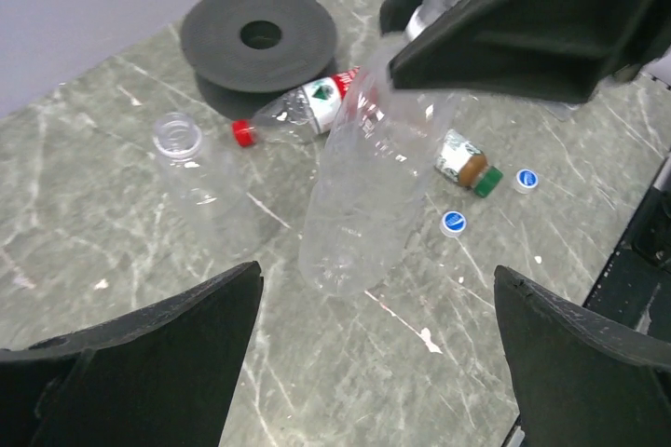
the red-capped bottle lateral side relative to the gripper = Left.
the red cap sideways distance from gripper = Left by 18.6 cm.
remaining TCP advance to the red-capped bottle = 34.8 cm.
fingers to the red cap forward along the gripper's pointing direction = 32.9 cm.
